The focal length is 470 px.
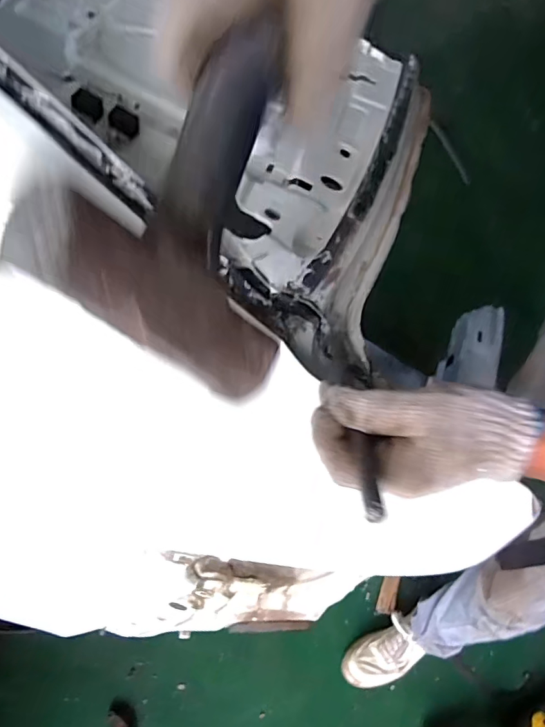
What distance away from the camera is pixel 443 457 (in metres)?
0.279

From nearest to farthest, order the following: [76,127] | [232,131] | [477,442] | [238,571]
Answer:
[232,131]
[477,442]
[76,127]
[238,571]

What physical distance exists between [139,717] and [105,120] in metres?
0.975

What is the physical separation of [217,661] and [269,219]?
33.54 inches

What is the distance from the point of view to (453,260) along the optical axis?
1.723 m

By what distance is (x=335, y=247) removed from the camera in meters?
0.484

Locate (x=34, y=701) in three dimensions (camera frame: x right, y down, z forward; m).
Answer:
(-0.497, 0.698, 0.806)

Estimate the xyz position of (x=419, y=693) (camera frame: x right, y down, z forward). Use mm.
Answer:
(313, 696, 820)

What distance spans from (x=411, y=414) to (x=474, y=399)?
39 millimetres

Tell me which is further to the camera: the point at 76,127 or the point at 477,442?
the point at 76,127

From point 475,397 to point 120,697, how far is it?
95.3 cm

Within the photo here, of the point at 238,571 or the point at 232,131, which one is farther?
the point at 238,571

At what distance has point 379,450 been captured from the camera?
0.977 ft

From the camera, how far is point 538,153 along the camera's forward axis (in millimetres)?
1814

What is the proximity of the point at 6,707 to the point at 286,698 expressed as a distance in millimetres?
583

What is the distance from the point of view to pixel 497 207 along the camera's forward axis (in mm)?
1769

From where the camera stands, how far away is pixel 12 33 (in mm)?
548

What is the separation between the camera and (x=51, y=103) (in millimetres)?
377

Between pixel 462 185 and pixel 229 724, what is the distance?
1804 mm

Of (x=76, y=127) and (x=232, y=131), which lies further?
(x=76, y=127)

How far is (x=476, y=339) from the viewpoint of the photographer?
0.964 m

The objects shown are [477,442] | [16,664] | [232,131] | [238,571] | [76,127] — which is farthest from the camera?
[16,664]

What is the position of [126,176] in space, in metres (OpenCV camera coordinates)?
(-0.103, -0.116, 0.389)
